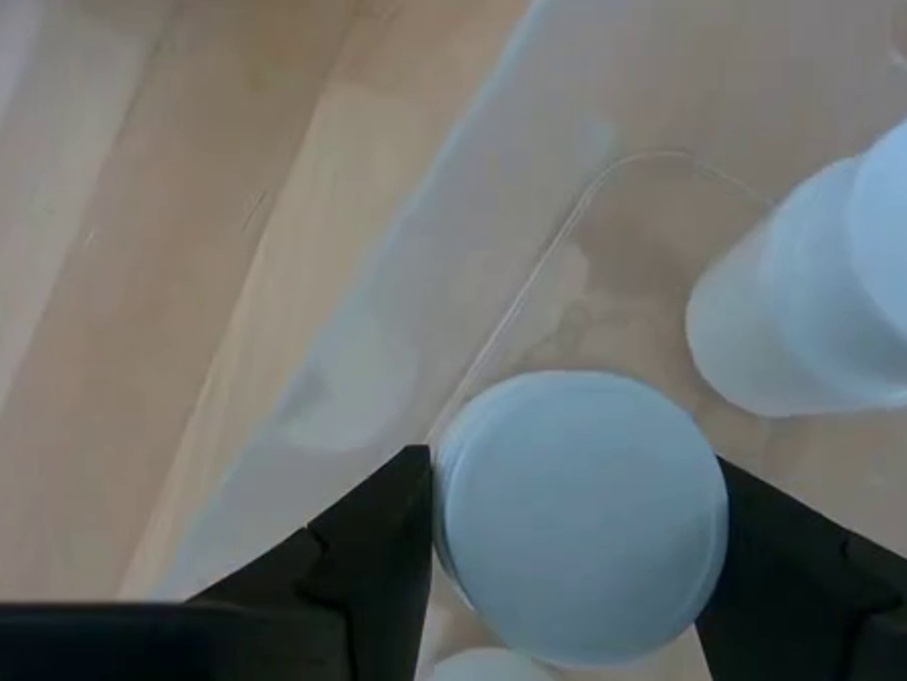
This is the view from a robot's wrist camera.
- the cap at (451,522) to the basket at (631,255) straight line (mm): 97
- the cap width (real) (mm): 37
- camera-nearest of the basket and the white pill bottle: white pill bottle
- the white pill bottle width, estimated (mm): 37
